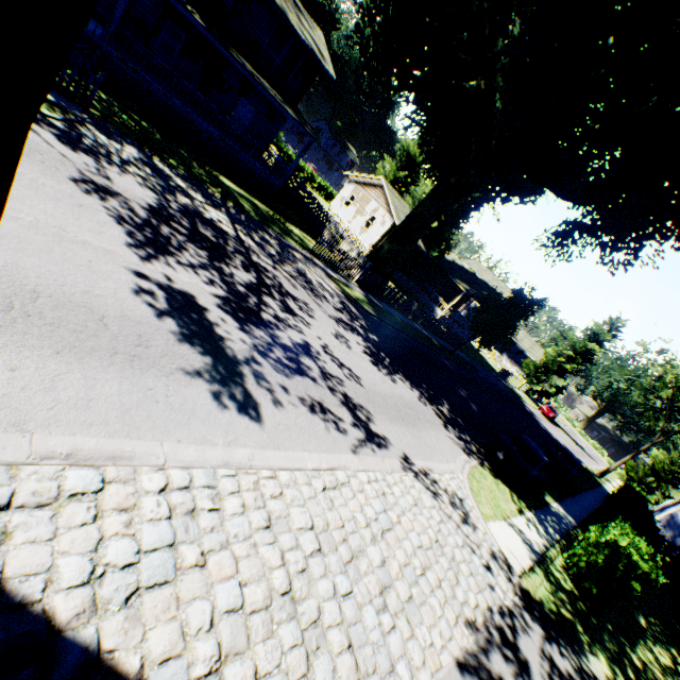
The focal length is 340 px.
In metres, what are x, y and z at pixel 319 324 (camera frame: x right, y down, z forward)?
(-0.72, -0.53, 11.80)

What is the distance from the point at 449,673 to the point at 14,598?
5.73 metres

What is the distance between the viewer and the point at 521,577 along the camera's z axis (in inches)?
342

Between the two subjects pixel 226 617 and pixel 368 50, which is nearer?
pixel 226 617

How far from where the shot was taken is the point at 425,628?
5395 millimetres

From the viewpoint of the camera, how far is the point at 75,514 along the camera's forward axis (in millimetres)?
3324

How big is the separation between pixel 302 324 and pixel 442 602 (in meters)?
7.62

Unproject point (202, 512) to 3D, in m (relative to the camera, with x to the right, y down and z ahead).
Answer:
(-1.71, 2.14, 4.21)

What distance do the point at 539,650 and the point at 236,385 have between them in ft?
27.5

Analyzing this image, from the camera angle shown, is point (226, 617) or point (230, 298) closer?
point (226, 617)

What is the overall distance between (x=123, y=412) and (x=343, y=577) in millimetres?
3853

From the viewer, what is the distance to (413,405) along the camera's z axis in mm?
12617

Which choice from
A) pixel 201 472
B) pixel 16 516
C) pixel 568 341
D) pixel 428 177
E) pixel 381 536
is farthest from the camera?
pixel 568 341

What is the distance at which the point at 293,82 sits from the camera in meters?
22.6

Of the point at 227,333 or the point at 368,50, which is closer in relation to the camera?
the point at 227,333

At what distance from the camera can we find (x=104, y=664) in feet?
9.02

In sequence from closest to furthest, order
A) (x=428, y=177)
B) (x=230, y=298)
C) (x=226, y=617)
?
(x=226, y=617), (x=230, y=298), (x=428, y=177)

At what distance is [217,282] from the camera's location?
29.0ft

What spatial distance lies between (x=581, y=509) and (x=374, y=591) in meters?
20.8

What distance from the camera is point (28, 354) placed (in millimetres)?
4141

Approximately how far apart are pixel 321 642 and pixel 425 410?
32.1ft

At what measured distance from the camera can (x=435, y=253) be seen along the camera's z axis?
118ft

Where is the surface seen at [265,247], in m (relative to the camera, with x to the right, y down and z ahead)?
(-3.02, -3.75, 13.73)
